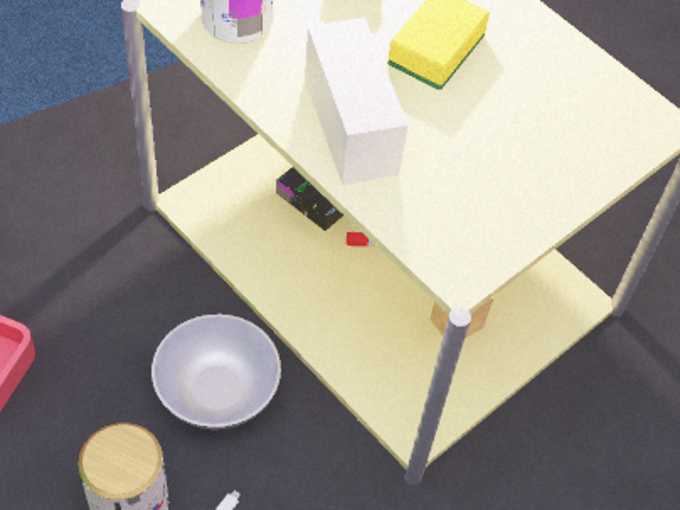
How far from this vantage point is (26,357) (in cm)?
120.4

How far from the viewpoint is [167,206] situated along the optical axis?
1336 mm

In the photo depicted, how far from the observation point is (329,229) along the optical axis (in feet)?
4.372

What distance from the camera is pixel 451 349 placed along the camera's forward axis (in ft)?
3.121

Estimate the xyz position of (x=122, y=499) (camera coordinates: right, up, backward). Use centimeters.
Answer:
(-19.1, -21.4, -103.5)

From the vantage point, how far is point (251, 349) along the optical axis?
4.029 ft

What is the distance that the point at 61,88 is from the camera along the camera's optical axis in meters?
2.433

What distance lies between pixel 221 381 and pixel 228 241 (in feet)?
0.566

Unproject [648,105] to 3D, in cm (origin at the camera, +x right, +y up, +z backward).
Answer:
(28.1, 13.6, -106.9)

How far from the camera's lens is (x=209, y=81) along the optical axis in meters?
1.052

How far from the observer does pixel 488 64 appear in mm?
1084

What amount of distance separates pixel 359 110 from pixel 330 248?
38.0cm

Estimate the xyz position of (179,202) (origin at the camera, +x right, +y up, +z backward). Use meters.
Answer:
(-0.182, 0.059, -1.340)

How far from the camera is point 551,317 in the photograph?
1.286 m
